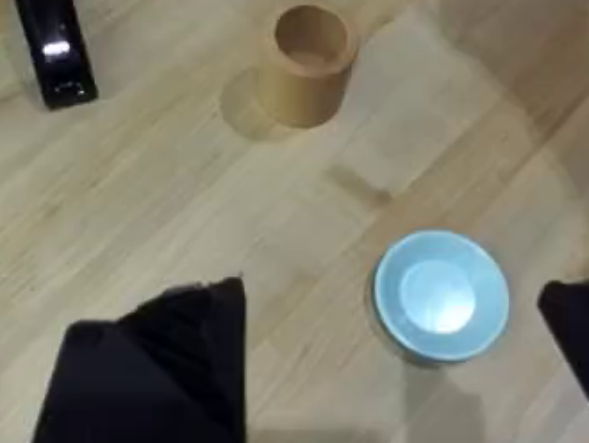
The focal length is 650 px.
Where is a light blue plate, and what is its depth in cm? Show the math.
Pixel: (439, 279)
Edge pixels: (373, 295), (507, 295)
Apparent size = 507 - 373 = 134 px
Real size ~ 8.0 cm
Distance = focal length * real size / apparent size = 650 * 8.0 / 134 = 38.8 cm
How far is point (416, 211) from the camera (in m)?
0.412
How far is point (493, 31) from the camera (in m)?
0.466
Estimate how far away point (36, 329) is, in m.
0.373
